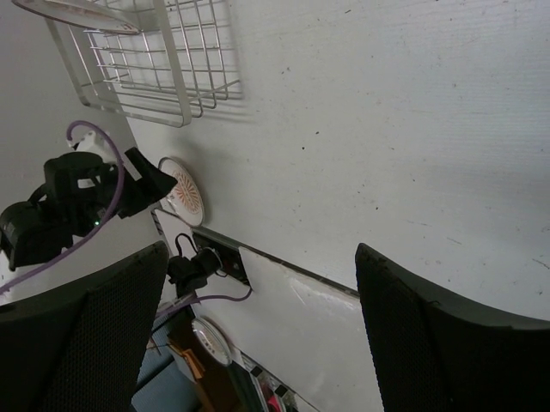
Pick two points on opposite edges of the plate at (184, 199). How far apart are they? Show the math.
Actual size ≈ 18.0 cm
Edge pixels: (164, 158), (198, 226)
Size in pixels = √((198 - 164)² + (226 - 158)²) = 76 px
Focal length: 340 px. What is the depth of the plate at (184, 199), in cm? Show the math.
Distance from the camera = focal length × actual size / size in pixels = 340 × 18.0 / 76 = 80.5 cm
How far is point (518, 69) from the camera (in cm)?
26.6
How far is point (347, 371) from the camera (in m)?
0.68
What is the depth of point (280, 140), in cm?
49.5
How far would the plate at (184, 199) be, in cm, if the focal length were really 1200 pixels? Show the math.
Distance from the camera = focal length × actual size / size in pixels = 1200 × 18.0 / 76 = 284.2 cm
